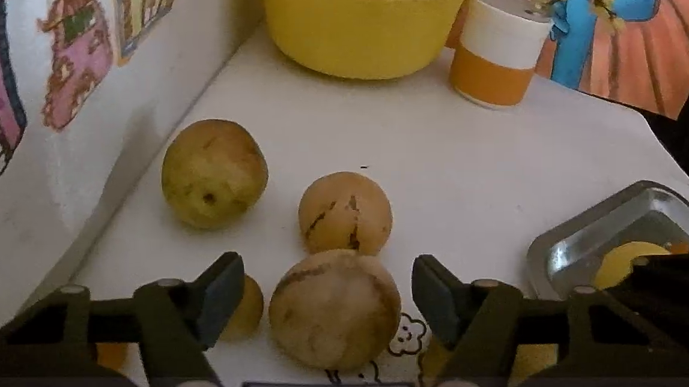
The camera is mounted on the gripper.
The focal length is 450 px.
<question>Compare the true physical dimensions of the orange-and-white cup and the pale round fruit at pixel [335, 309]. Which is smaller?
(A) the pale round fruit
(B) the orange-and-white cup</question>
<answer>(A)</answer>
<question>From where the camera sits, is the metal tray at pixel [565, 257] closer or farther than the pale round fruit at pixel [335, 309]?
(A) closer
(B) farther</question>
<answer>(B)</answer>
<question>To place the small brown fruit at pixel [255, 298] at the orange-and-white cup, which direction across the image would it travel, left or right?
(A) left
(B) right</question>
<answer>(B)</answer>
